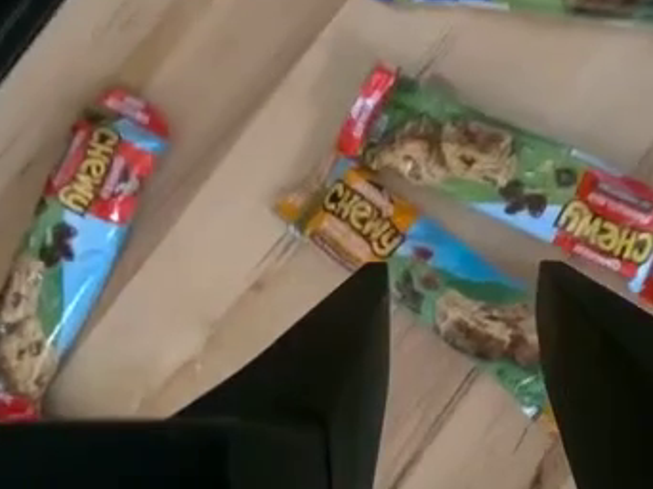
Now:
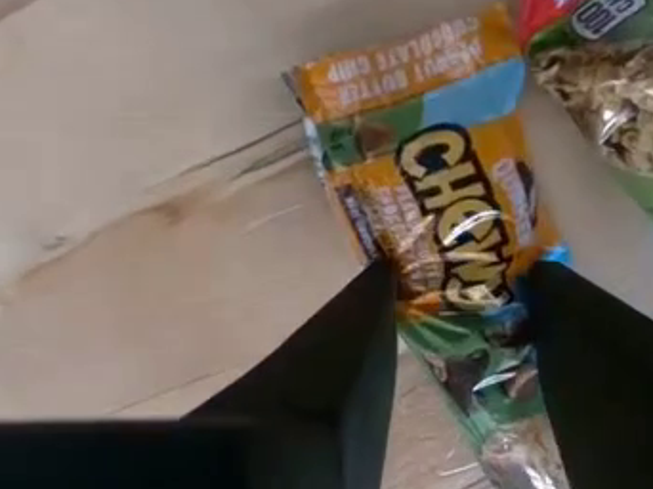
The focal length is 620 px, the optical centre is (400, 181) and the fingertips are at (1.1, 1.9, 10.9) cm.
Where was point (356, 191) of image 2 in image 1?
[317, 237]
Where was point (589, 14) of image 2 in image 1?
[374, 133]
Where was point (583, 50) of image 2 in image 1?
[379, 146]
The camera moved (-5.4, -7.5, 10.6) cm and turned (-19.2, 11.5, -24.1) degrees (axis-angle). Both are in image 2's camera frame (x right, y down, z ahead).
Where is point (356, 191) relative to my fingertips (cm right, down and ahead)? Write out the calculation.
Same point in image 1: (317, 237)
Lens distortion: small
With the camera's turn undone = (317, 237) rotated by (19.2, -11.5, 24.1) degrees = (211, -42)
Parallax in y = -42 - 191 = -233 px
Pixels from centre = -42 - 181 = -223 px
Depth = (focal length * move down - pixels from centre * move ahead) / parallax = (620 * (-7.5) - (-223) * 10.6) / (-233) = (-4650 - (-2363.8)) / (-233) = -2286.2 / (-233) = 9.8 cm
Right of the camera = (x - centre x) * depth / focal length = (356 - 400) * 9.8 / 620 = -0.7 cm
Down from the camera = (y - centre y) * depth / focal length = (191 - 181) * 9.8 / 620 = 0.2 cm
Offset = (right, down, depth) - fingertips = (-0.7, 0.2, 9.8) - (1.1, 1.9, 10.9) = (-1.8, -1.7, -1.1) cm
If I closed now, would that point be between the fingertips? no
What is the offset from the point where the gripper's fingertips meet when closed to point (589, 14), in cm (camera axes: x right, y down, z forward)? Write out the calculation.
Same point in image 1: (374, 133)
Lens distortion: small
With the camera's turn undone = (374, 133) rotated by (19.2, -11.5, 24.1) degrees = (313, -124)
Parallax in x = 313 - 589 = -276 px
Pixels from centre = 313 - 400 = -87 px
Depth = (focal length * move right - pixels from centre * move ahead) / parallax = (620 * (-5.4) - (-87) * 10.6) / (-276) = (-3348 - (-922.2)) / (-276) = -2425.8 / (-276) = 8.8 cm
Right of the camera = (x - centre x) * depth / focal length = (589 - 400) * 8.8 / 620 = 2.7 cm
Down from the camera = (y - centre y) * depth / focal length = (14 - 181) * 8.8 / 620 = -2.4 cm
Offset = (right, down, depth) - fingertips = (2.7, -2.4, 8.8) - (1.1, 1.9, 10.9) = (1.6, -4.3, -2.1) cm
If I closed now, would that point be between the fingertips? no
